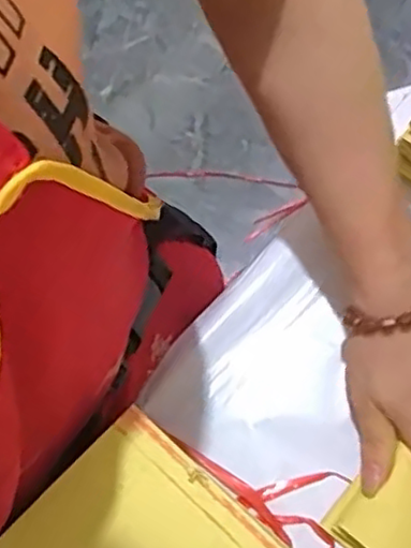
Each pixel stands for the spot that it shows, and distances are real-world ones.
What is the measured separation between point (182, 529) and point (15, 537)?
0.242 ft

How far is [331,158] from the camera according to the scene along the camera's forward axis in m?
0.36

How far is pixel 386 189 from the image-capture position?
14.36 inches

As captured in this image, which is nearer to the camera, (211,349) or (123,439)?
(123,439)

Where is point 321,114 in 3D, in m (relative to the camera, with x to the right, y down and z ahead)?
(0.058, -0.078, 0.354)

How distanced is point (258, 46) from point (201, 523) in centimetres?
21.8

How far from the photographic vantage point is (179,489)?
31.6cm

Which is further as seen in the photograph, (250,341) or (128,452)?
(250,341)

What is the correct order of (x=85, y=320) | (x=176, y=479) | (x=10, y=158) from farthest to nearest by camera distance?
(x=176, y=479)
(x=85, y=320)
(x=10, y=158)

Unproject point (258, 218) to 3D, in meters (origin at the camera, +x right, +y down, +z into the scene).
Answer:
(0.110, -0.111, 1.458)

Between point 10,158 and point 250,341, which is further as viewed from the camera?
point 250,341

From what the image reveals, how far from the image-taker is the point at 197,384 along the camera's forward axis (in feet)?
1.47

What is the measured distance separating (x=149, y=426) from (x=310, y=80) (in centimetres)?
18.2

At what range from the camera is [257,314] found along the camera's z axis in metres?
0.46

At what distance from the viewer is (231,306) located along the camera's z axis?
457mm

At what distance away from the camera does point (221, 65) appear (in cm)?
147.3

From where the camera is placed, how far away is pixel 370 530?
1.260 ft

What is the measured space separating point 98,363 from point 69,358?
0.04 meters

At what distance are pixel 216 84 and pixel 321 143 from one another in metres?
1.15

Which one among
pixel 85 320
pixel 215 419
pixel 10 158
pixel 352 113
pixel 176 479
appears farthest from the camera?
pixel 215 419

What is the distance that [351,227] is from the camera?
1.214 feet

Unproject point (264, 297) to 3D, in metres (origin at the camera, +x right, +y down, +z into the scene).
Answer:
(0.039, 0.016, 0.458)

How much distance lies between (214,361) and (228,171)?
1.05 m
